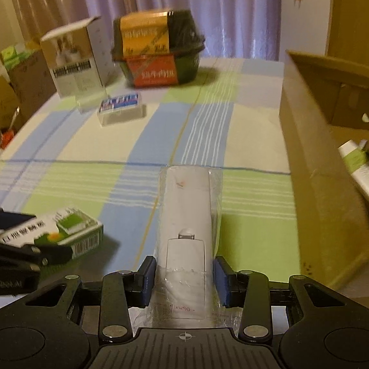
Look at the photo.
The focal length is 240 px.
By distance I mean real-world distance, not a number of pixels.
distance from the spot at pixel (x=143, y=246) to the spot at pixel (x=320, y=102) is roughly 36 centimetres
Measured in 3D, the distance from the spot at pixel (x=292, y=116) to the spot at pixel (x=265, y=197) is 11 centimetres.
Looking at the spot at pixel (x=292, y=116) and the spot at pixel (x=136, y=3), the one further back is the spot at pixel (x=136, y=3).
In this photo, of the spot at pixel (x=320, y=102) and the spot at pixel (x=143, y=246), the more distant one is the spot at pixel (x=320, y=102).
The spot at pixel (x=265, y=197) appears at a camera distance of 28 centimetres.
